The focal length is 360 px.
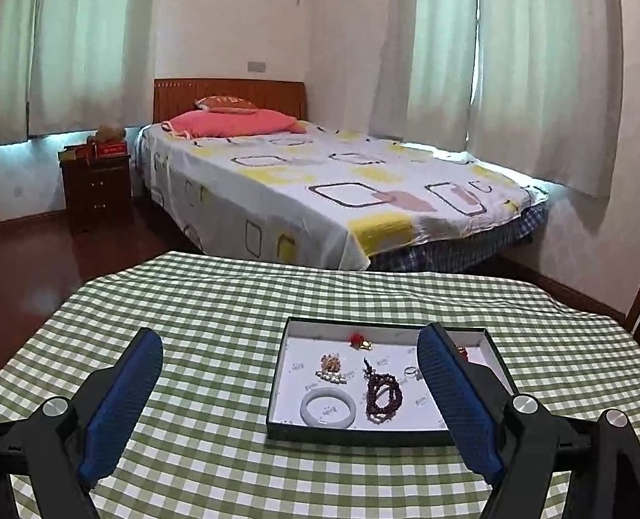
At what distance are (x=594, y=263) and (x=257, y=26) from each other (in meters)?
2.973

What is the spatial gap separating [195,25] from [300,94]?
1.127 m

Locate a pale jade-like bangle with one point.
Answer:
(327, 408)

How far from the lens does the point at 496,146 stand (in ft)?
5.846

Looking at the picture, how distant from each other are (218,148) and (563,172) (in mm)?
1808

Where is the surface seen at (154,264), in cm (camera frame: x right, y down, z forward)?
(-37.8, 1.5, 77.4)

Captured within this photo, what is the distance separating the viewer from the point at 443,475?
1.141 ft

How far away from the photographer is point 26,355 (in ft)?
1.348

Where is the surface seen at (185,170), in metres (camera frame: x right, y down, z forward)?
(-0.619, -0.408, 1.560)

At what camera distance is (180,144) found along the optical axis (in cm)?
178.7

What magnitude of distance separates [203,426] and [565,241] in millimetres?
1973

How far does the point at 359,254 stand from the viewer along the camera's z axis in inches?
32.97

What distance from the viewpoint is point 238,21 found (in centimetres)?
241.9

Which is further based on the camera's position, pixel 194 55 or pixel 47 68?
pixel 194 55

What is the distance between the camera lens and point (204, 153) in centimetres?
163.0

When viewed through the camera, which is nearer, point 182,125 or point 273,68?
point 182,125

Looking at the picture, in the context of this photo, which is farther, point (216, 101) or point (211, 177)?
point (216, 101)

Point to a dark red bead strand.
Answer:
(382, 396)

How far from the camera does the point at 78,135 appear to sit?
1960 mm
